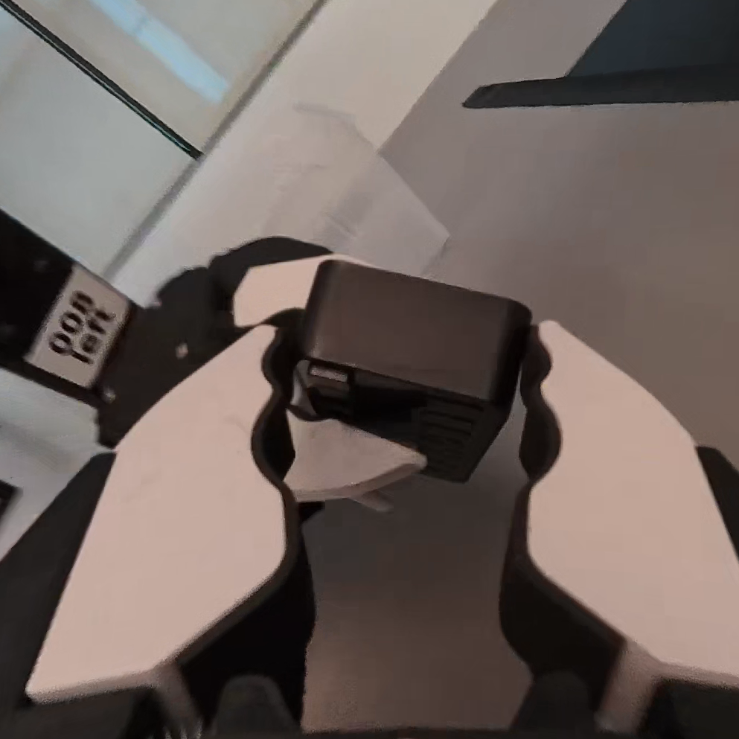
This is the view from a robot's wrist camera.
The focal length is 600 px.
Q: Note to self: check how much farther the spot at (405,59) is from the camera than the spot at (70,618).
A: The spot at (405,59) sits 263.6 centimeters further back.
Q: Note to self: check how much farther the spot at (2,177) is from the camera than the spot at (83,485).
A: The spot at (2,177) sits 247.5 centimeters further back.
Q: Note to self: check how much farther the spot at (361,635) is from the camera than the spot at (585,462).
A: The spot at (361,635) sits 17.4 centimeters further back.
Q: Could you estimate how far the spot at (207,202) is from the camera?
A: The depth is 271.5 centimeters.
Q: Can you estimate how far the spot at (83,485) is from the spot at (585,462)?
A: I get 7.2 centimeters.
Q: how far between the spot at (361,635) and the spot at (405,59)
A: The distance is about 289.0 centimeters.
